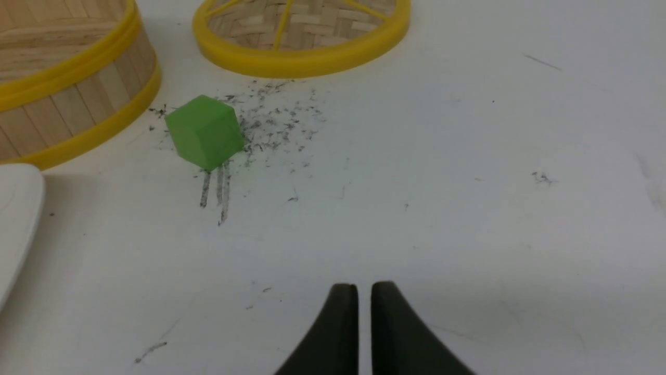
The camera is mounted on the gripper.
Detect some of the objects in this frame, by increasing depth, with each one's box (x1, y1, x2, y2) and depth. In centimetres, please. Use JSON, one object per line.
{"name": "white plate", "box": [0, 164, 45, 309], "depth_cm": 29.8}
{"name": "green cube", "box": [165, 95, 245, 171], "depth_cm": 30.8}
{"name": "yellow bamboo basket", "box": [0, 0, 161, 169], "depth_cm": 32.7}
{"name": "yellow bamboo basket", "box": [193, 0, 411, 78], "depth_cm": 42.1}

